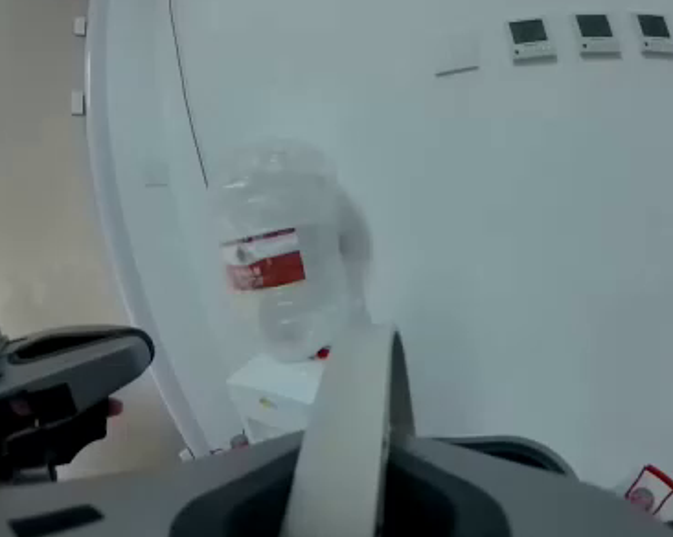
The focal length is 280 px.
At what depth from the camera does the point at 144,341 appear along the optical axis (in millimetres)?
147

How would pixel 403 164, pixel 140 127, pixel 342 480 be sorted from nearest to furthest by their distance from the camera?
pixel 342 480 < pixel 403 164 < pixel 140 127

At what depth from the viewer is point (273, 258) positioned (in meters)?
0.512

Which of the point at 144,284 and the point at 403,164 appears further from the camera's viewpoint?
the point at 144,284

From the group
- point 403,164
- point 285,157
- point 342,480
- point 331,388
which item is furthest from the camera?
point 403,164

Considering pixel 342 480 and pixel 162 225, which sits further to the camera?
pixel 162 225

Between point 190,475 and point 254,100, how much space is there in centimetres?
89.5

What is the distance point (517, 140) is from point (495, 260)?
9.50 inches

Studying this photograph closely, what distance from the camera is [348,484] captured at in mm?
59

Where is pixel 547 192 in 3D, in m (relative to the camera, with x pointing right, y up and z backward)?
(0.400, 0.153, -0.452)

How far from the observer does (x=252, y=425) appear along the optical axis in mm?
634

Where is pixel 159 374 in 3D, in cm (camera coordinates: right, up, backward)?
(-70.7, -40.8, -94.3)

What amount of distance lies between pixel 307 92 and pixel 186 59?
0.622 m

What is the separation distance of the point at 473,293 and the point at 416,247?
16.1cm

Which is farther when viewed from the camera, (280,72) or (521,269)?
(280,72)

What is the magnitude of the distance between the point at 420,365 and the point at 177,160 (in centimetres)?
111.4

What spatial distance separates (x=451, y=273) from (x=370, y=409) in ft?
1.834

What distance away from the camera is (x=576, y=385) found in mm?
474

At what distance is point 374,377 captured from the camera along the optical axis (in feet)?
0.295

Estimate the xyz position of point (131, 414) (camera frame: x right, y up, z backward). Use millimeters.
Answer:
(-872, -601, -919)

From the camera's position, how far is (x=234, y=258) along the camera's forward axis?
0.530 m

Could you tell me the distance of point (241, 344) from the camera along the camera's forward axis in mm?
1022

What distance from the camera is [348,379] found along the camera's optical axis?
90mm
